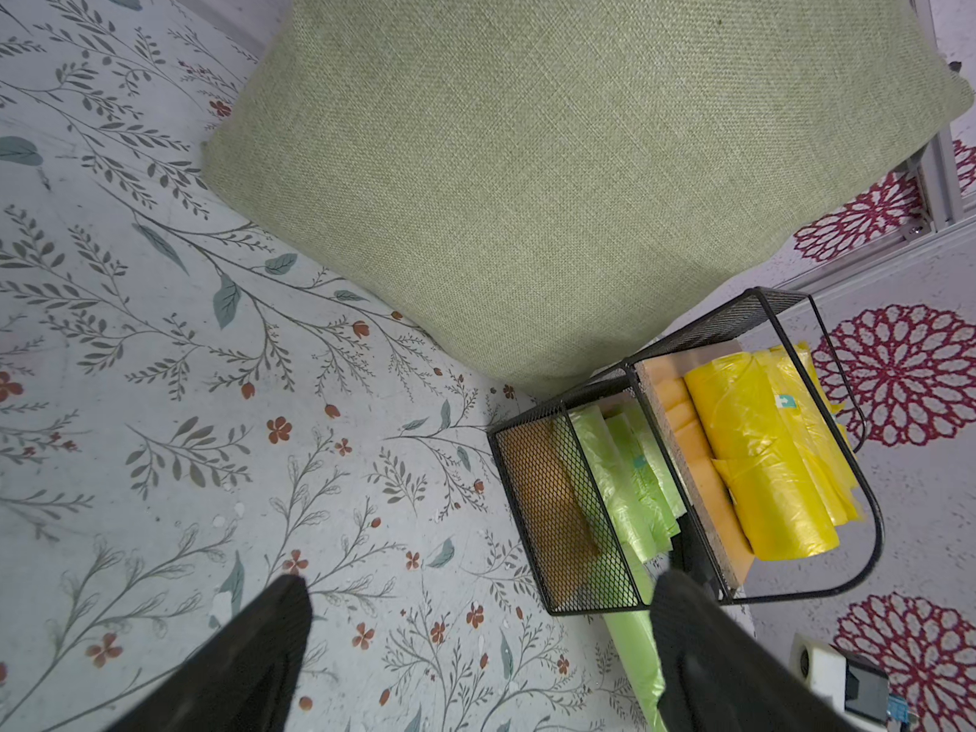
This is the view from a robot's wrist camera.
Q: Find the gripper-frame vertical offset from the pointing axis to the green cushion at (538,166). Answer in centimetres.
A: 8 up
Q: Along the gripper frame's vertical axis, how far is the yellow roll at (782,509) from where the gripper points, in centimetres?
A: 11 down
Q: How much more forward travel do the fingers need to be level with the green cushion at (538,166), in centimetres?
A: 19
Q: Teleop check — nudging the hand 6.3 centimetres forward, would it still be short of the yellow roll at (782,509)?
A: Yes.
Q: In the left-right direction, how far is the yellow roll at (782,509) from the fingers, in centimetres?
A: 19 right
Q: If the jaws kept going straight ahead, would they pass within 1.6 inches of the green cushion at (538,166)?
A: No.
